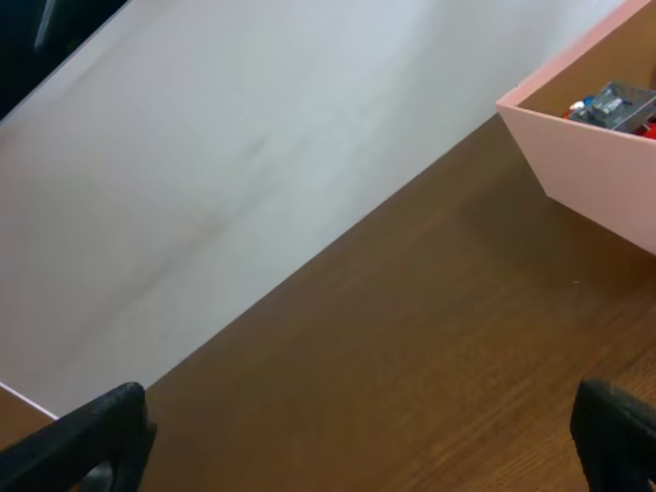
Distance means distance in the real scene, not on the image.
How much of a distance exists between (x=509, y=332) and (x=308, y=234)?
390 mm

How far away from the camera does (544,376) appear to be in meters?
0.26

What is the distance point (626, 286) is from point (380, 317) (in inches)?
8.67

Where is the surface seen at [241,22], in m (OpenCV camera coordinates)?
(-0.103, -0.269, 0.543)

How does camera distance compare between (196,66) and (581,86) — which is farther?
(196,66)

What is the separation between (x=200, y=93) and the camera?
0.57 meters

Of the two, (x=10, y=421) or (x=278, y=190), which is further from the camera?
(x=10, y=421)

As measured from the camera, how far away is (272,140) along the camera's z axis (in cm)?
59.9

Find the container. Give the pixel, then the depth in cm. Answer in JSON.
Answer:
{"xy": [638, 179], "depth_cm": 22.3}

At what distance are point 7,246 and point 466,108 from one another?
65.0 centimetres

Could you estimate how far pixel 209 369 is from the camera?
2.038 ft

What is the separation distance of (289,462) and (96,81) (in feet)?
1.61

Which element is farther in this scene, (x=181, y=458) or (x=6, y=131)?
(x=6, y=131)

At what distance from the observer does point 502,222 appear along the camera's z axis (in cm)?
41.0

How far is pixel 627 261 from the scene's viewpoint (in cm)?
28.0

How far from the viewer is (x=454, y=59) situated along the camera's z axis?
1.891ft

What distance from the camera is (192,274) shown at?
664 millimetres

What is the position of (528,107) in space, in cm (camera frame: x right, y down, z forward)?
(16.2, -11.3, 34.6)
